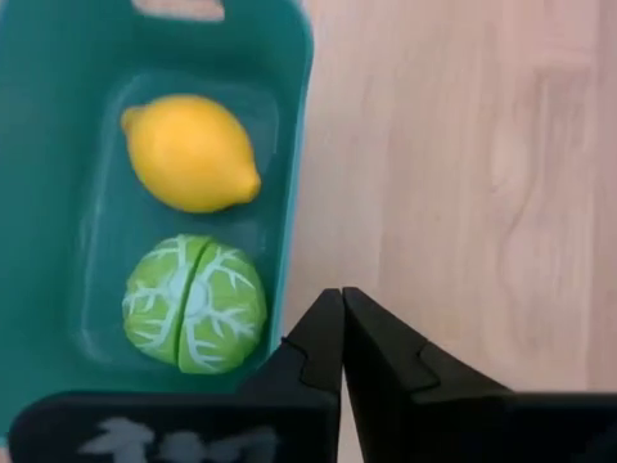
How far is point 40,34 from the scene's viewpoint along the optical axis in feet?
0.477

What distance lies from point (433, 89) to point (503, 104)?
0.033m

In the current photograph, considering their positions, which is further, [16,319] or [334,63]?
[334,63]

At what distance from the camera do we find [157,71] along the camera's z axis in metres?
0.188

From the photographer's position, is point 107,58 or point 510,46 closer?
point 107,58

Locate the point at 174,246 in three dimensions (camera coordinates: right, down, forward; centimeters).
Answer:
(-4.8, 0.5, 14.8)

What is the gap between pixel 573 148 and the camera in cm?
19.3

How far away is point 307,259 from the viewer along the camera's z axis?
0.606 ft

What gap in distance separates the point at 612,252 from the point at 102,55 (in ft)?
0.778

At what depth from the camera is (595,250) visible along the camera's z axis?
0.617 ft

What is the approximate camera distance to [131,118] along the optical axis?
0.160 metres

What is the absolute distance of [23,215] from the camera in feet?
0.504

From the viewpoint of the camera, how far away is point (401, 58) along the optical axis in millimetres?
196

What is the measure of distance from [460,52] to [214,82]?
11.6 centimetres

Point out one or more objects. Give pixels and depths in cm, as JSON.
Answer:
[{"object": "yellow lemon", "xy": [192, 152], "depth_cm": 14.9}, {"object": "light green ball", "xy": [194, 302], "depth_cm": 14.0}]

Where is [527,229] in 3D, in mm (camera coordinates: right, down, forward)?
(98, -1, 188)

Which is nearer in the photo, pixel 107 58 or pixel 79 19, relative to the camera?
pixel 79 19
